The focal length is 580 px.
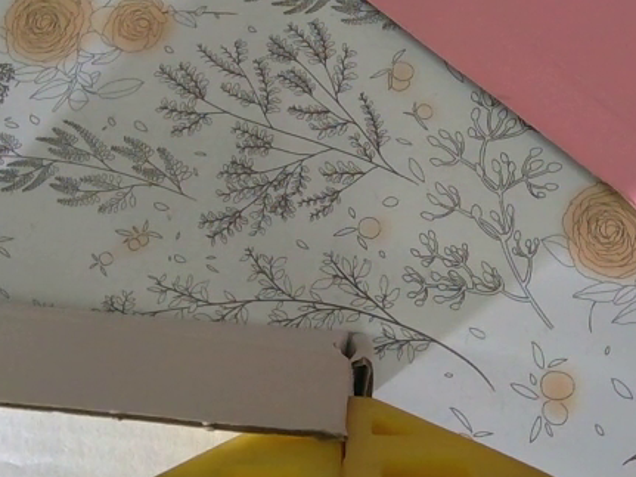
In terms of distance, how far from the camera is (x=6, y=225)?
245 mm

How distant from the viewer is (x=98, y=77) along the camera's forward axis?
25.3 centimetres

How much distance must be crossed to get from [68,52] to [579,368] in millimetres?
253

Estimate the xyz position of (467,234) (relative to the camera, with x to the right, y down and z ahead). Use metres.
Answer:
(0.060, -0.002, 0.231)

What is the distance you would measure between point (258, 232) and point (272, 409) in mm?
157

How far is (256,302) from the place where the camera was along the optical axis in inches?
9.15

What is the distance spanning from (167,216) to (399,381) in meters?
0.115

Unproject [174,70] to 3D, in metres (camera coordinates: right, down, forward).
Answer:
(-0.063, -0.074, 0.251)

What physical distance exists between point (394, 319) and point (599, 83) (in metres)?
0.124

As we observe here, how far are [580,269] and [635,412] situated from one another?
5.7cm

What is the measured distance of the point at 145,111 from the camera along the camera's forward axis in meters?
0.249

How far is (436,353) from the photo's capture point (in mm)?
225

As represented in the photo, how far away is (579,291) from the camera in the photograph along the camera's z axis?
225mm

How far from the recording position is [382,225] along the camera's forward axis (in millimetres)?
234

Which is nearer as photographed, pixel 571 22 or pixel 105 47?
pixel 571 22

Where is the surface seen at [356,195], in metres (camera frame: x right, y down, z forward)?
(0.016, -0.018, 0.237)

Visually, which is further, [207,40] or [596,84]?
[207,40]

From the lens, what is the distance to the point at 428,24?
0.771 feet

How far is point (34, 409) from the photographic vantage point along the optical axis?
0.268ft

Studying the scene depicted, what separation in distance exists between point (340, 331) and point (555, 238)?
94mm
